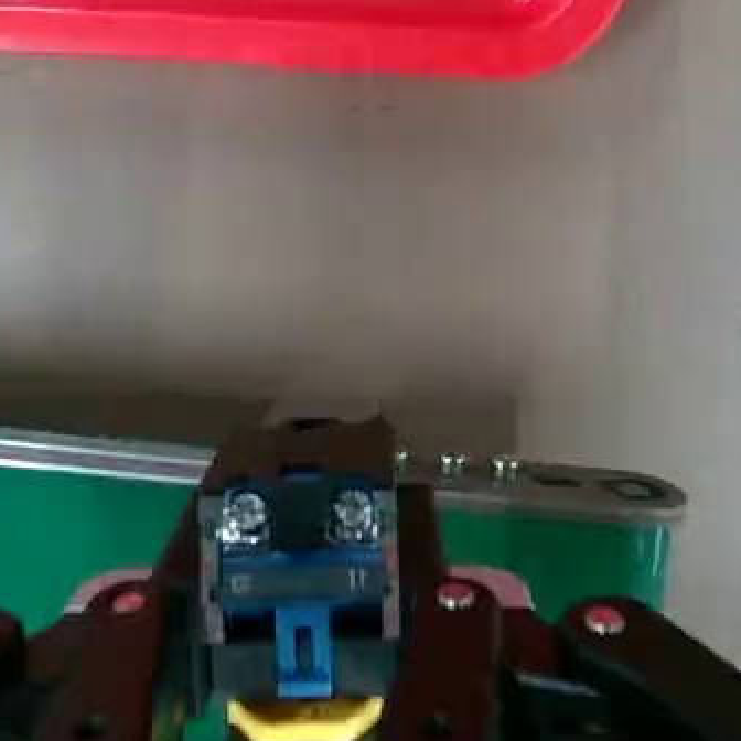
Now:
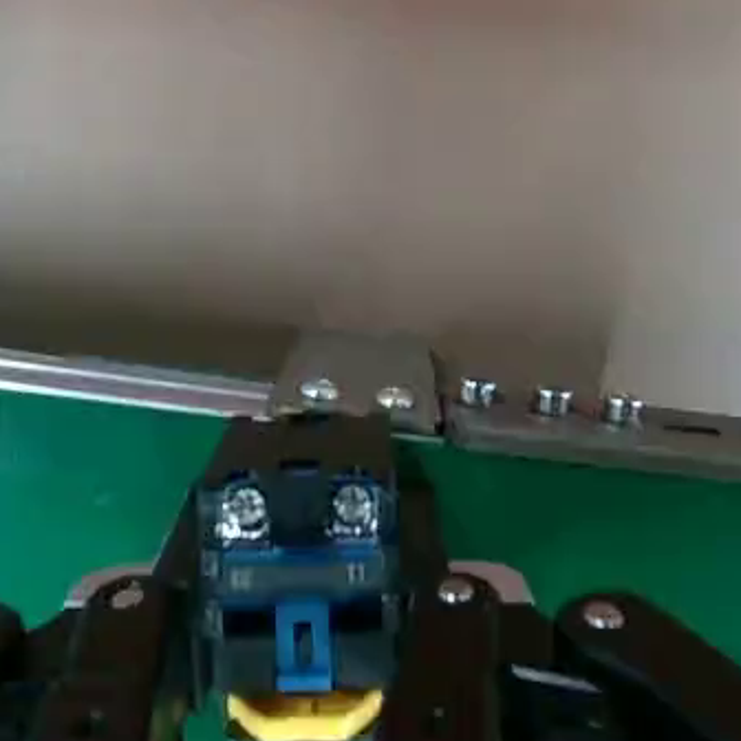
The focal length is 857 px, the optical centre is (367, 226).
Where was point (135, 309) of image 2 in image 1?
[137, 392]
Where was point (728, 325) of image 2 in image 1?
[614, 391]
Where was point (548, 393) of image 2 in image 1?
[447, 460]
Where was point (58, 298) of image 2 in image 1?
[75, 385]
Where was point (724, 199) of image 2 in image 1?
[605, 290]
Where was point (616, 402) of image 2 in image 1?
[498, 464]
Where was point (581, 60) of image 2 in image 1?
[485, 184]
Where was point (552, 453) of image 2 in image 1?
[447, 505]
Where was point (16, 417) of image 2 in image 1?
[47, 489]
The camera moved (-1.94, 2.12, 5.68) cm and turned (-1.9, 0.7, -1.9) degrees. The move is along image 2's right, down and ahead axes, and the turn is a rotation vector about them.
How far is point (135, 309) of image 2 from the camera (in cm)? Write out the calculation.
Match in image 1: (137, 392)
Lens distortion: small
Corrected for the turn = (137, 392) rotated by (1.9, -0.7, 1.9) degrees = (122, 355)
Shift in y = 355 − 309 = 46 px
Pixels from centre = 355 − 226 = 129 px
Depth = (focal length × move down − pixels from centre × move ahead) / shift = (857 × 2.12 − 129 × 5.68) / 46 = (1816.84 − 732.72) / 46 = 1084.12 / 46 = 23.6 cm
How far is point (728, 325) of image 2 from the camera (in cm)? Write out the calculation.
Match in image 1: (614, 391)
Lens distortion: small
Corrected for the turn = (614, 391) rotated by (1.9, -0.7, 1.9) degrees = (596, 369)
Shift in x = 596 − 728 = -132 px
Pixels from centre = 596 − 367 = 229 px
Depth = (focal length × move right − pixels from centre × move ahead) / shift = (857 × (-1.94) − 229 × 5.68) / (-132) = (-1662.58 − 1300.72) / (-132) = -2963.3 / (-132) = 22.4 cm
